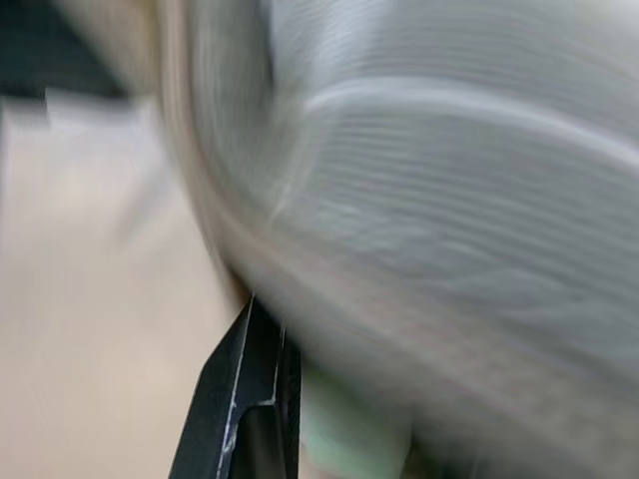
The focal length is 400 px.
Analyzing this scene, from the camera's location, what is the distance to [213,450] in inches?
2.35

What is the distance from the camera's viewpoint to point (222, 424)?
0.062m

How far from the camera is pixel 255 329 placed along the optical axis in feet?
0.238

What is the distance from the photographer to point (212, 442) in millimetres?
61

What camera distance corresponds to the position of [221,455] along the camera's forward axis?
5.9cm

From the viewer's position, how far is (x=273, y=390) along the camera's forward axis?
6.6 centimetres

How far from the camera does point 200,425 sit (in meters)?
0.064
